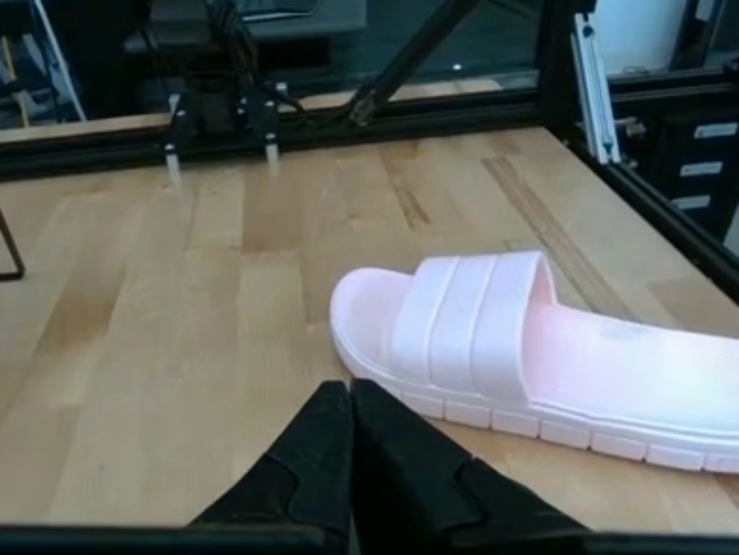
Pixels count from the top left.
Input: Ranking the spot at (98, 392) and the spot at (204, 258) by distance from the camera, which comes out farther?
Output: spot at (204, 258)
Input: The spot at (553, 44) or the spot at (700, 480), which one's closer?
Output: spot at (700, 480)
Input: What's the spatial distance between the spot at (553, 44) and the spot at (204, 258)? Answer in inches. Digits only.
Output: 17.3
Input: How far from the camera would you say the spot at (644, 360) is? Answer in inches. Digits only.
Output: 13.5
